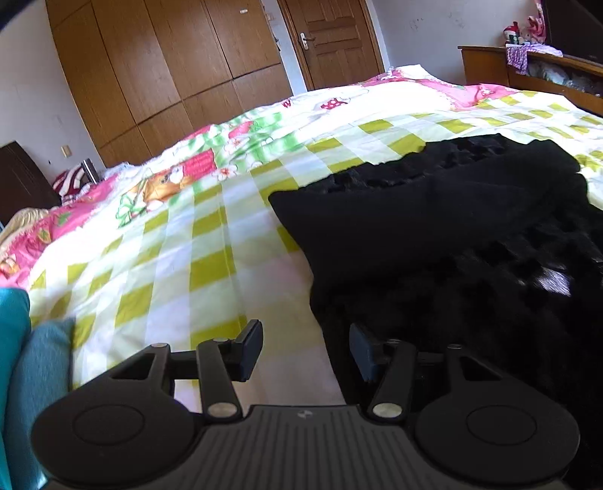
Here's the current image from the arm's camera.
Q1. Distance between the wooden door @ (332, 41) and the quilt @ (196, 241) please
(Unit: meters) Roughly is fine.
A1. 2.9 metres

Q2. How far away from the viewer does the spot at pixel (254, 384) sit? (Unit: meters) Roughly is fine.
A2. 0.2 metres

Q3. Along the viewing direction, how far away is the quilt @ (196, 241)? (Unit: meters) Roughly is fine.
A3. 0.3 metres

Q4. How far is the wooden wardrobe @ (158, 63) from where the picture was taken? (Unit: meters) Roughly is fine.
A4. 1.5 metres

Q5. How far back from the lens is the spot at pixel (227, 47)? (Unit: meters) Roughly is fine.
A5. 1.6 metres

